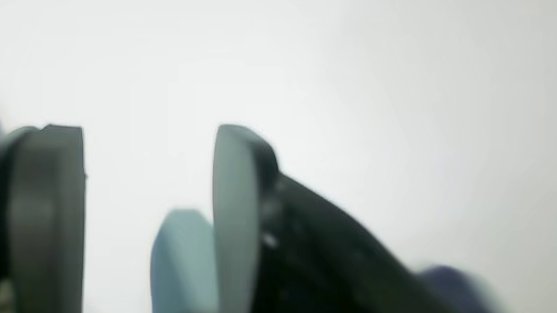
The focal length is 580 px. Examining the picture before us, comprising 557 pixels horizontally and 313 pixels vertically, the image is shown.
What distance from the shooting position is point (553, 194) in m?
0.149

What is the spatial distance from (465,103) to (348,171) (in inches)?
1.30

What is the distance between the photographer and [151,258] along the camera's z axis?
0.162m

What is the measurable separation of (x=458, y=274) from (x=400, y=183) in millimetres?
26

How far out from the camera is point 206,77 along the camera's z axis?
0.171 m

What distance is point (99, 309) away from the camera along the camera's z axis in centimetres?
16.1

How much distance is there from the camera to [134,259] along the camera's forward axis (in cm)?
16.2

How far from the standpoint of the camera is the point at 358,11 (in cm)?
16.7

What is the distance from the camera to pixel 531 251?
14.7cm

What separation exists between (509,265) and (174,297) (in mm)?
84

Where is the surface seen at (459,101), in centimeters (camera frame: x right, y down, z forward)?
(4.4, -1.3, 15.8)

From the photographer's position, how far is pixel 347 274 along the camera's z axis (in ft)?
0.247

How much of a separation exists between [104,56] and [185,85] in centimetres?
2.9

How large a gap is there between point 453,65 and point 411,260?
0.051 metres

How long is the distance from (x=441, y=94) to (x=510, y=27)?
2.3 cm

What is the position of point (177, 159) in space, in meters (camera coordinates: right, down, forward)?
(-0.030, 0.001, 0.167)

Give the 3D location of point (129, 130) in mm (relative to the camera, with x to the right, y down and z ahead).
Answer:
(-45, -8, 171)

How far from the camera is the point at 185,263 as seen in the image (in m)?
0.160
